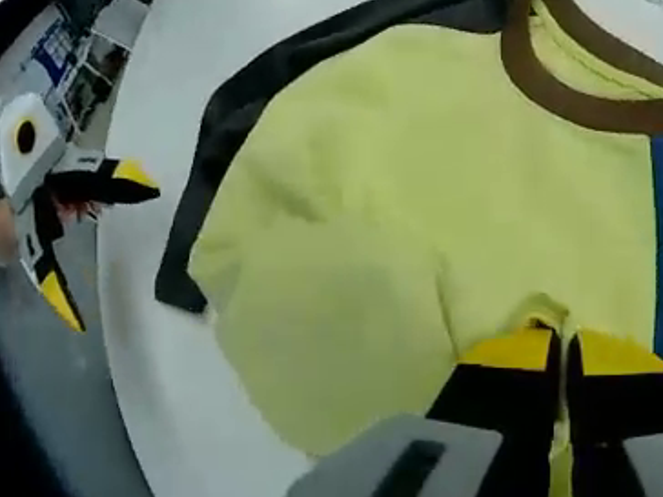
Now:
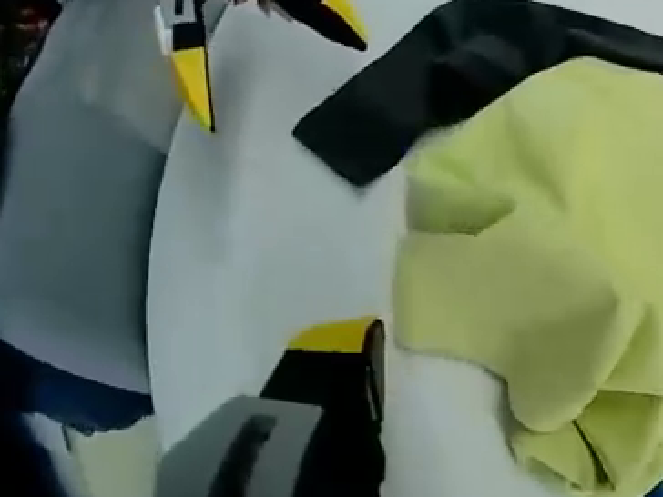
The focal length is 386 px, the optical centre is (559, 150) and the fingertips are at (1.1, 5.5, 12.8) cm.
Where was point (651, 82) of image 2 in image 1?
[388, 40]
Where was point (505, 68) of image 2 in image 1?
[248, 125]
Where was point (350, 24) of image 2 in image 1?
[138, 180]
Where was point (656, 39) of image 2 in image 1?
out of view
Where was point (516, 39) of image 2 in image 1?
[263, 91]
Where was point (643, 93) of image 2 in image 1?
[386, 56]
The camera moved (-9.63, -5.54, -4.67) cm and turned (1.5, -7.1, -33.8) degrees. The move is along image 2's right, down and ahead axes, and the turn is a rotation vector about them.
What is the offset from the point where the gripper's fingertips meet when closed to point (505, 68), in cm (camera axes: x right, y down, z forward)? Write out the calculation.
Match in image 1: (248, 125)
Lens distortion: too large to triangulate
Depth by eye ≈ 25.7 cm
Right of the camera ≈ -3.7 cm
Down from the camera ≈ -5.6 cm
Offset = (right, down, depth) - fingertips = (-3.7, -5.6, 25.7) - (1.1, 5.5, 12.8) = (-4.8, -11.1, 12.9) cm
Is that point where the fingertips would close? no
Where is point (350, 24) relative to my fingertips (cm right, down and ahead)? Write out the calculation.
Match in image 1: (138, 180)
Lens distortion: too large to triangulate
Depth by eye ≈ 23.1 cm
Right of the camera ≈ -14.6 cm
Down from the camera ≈ -8.8 cm
Offset = (right, down, depth) - fingertips = (-14.6, -8.8, 23.1) - (1.1, 5.5, 12.8) = (-15.7, -14.3, 10.3) cm
Is that point where the fingertips would close? no
